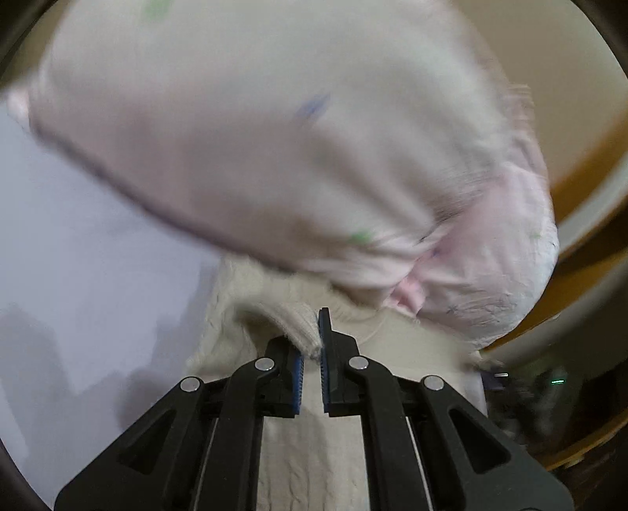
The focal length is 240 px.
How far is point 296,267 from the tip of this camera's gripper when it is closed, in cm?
8.7

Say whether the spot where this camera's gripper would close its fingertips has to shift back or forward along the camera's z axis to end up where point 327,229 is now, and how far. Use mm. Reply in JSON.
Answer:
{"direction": "forward", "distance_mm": 54}

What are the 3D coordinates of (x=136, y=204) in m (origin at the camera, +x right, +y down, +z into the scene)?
(-0.134, -0.041, 0.146)

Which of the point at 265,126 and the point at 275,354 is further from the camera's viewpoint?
the point at 265,126

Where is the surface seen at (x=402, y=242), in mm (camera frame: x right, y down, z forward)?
(90, -16, 231)

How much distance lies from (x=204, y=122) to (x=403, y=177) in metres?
0.151

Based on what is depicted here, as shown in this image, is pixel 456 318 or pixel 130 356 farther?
pixel 456 318

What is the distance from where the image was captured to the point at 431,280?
30.1 cm

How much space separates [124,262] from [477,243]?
14.97 inches

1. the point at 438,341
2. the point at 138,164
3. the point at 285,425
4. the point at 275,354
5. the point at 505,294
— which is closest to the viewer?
the point at 275,354

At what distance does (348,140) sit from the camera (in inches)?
5.74

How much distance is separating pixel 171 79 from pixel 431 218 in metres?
0.252

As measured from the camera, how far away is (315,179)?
0.158 m

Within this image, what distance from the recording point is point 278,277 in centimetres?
20.8

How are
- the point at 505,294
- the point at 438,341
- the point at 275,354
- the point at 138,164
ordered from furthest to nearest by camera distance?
the point at 438,341, the point at 505,294, the point at 138,164, the point at 275,354

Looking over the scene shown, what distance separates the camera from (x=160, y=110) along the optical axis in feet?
0.331

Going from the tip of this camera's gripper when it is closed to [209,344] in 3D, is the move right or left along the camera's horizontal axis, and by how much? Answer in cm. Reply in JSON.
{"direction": "left", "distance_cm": 6.8}

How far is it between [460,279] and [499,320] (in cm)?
18.2

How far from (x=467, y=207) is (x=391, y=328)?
0.184m

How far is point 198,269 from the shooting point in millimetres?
167

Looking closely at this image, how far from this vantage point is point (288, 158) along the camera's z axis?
143 millimetres

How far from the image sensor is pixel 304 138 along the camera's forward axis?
0.451 feet

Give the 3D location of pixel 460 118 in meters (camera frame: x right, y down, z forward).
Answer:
(0.127, -0.120, 0.155)

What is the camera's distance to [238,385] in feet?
0.213

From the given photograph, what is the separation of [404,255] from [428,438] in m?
0.216

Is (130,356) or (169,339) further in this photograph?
(169,339)

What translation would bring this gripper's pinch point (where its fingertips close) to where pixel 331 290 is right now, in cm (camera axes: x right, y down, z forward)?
(1.8, -0.4, 10.4)
